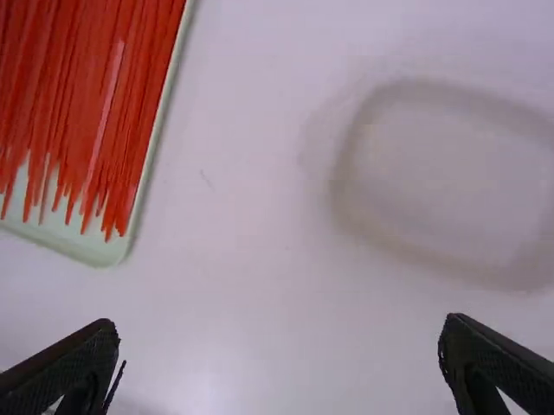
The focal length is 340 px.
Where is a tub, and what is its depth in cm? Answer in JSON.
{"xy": [441, 181], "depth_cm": 27.6}
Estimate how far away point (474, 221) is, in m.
0.27
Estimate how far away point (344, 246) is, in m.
0.30
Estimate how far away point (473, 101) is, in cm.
26.7
